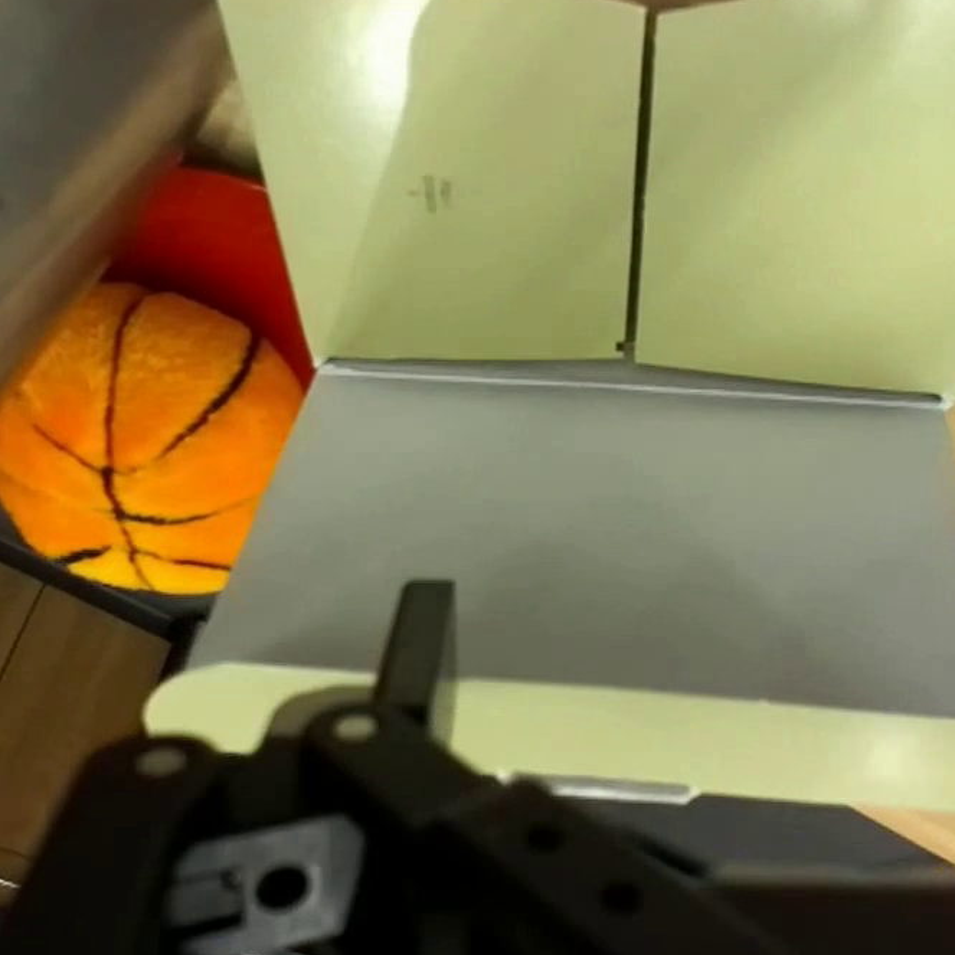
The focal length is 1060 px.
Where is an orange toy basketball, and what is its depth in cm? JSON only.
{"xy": [139, 428], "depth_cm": 40.5}
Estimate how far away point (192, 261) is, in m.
0.434
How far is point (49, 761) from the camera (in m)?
2.242
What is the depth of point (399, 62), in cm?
19.3
